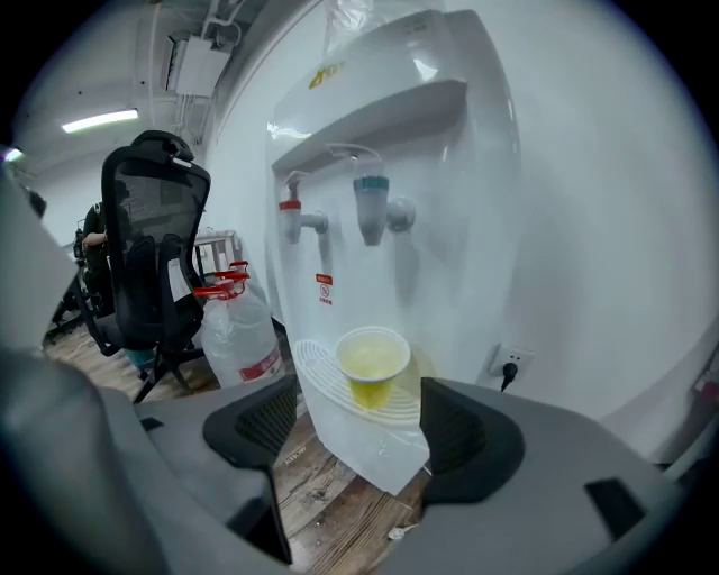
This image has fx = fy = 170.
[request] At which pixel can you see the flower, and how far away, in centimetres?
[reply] This photo doesn't show any flower.
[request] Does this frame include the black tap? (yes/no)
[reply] no
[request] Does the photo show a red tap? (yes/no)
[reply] yes
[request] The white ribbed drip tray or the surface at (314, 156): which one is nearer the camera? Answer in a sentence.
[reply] The nearer to the camera, of the white ribbed drip tray and the surface at (314, 156), is the surface at (314, 156).
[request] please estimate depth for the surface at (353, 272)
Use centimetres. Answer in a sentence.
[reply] From the viewpoint of this photo, the surface at (353, 272) is 18.6 cm away.
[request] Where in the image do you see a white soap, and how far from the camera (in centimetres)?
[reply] I don't see a white soap.
